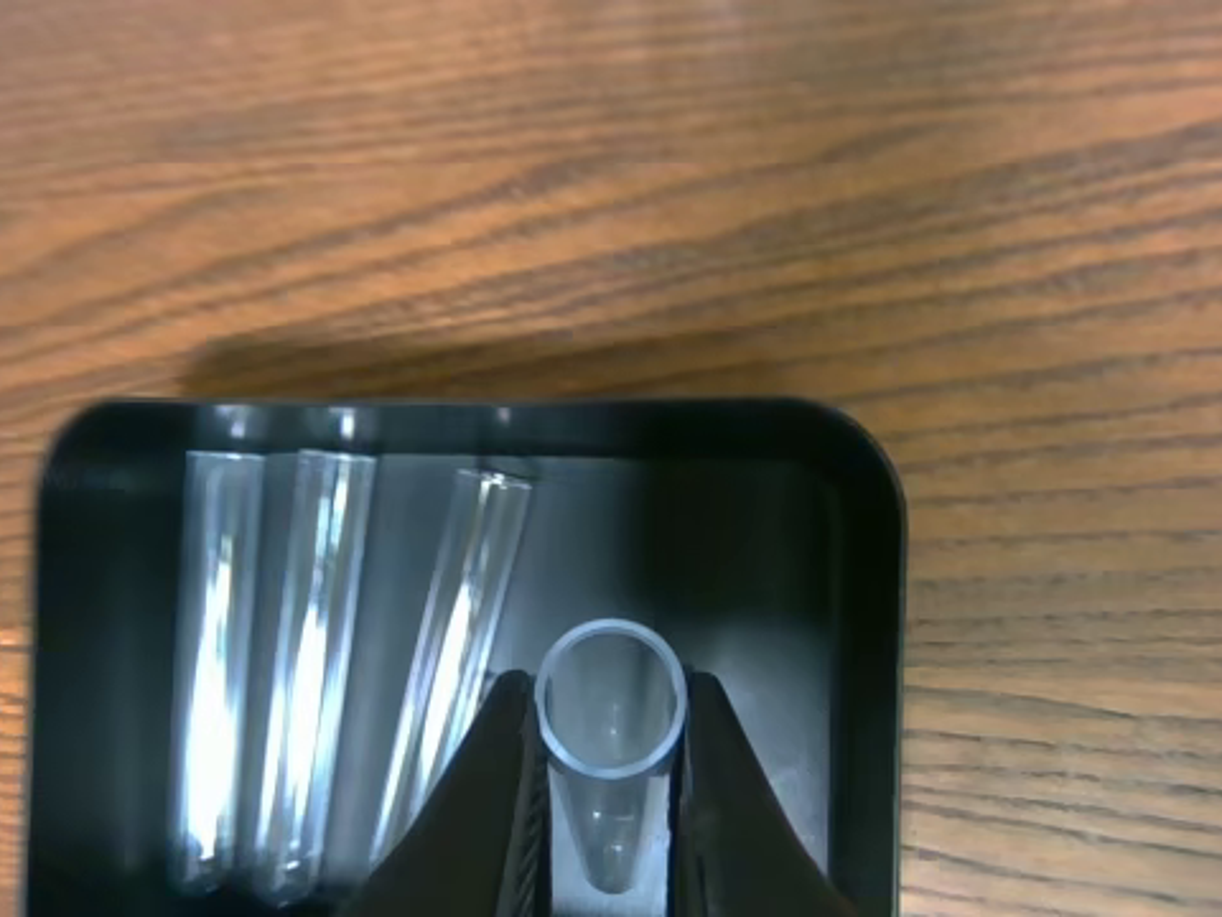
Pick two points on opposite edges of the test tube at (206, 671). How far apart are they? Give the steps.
Actual size ~ 1.9 cm
Opposite edges: (177, 670), (246, 673)
Apparent size = sqrt((246 - 177)**2 + (673 - 670)**2) = 69 px
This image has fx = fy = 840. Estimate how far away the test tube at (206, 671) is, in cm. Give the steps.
Distance = focal length * actual size / apparent size = 840 * 1.9 / 69 = 23.1 cm
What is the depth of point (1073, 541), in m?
0.18
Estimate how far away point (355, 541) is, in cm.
21.2
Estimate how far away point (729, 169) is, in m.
0.20
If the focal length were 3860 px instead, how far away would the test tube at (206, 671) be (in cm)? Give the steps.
Distance = focal length * actual size / apparent size = 3860 * 1.9 / 69 = 106.3 cm
